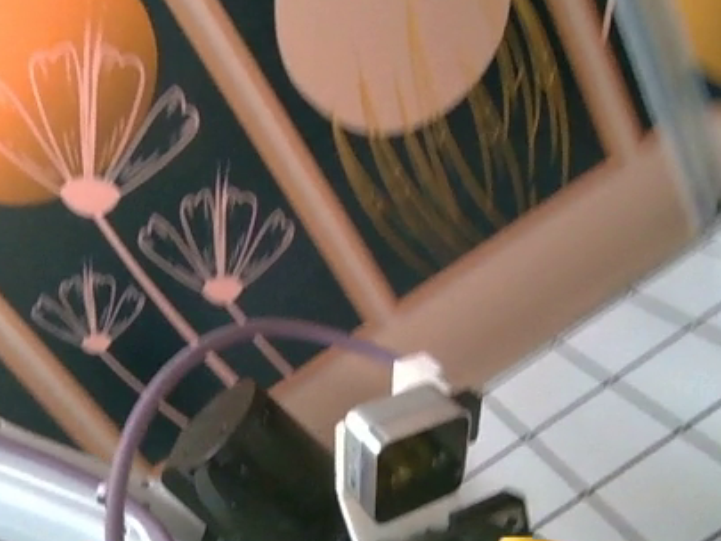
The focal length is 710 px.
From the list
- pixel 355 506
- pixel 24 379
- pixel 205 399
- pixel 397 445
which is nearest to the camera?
pixel 397 445

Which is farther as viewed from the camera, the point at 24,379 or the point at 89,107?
the point at 24,379

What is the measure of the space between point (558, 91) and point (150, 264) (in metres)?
0.494

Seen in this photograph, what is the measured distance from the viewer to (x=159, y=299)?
29.33 inches

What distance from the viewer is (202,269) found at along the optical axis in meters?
0.753

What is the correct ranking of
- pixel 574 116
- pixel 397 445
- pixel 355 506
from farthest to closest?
pixel 574 116 → pixel 355 506 → pixel 397 445

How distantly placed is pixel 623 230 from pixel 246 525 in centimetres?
72.0

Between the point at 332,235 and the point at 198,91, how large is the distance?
210mm

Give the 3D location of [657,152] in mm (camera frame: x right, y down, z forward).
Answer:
(355, -141, 895)

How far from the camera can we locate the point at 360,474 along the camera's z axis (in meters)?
0.253

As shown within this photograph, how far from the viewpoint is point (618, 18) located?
827 millimetres

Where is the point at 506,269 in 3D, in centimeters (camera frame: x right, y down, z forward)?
(17.4, 0.0, 87.2)

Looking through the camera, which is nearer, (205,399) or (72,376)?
(72,376)

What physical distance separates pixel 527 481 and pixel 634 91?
47.7 centimetres

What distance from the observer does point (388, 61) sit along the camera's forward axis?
0.761 meters

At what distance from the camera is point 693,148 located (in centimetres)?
88.5

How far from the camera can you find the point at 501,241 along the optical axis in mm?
860

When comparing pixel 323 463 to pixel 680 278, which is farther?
pixel 680 278

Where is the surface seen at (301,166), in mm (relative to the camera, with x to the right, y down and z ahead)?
(-64, -110, 759)

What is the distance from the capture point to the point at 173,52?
687 millimetres

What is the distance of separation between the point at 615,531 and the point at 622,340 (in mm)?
244

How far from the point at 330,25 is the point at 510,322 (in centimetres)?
41.3

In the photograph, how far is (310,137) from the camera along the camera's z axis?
75.5cm
